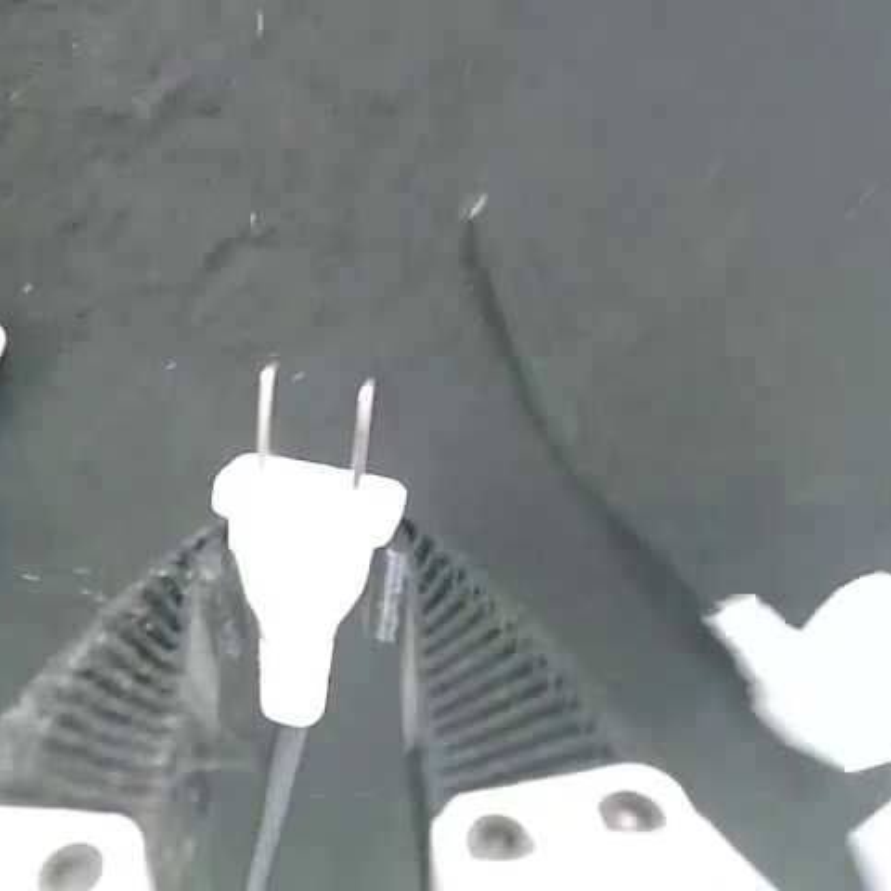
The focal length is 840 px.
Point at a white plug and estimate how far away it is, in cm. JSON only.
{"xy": [845, 685], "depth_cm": 23.2}
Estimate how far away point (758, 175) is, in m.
0.237
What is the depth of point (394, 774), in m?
0.218
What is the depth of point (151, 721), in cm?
8.7
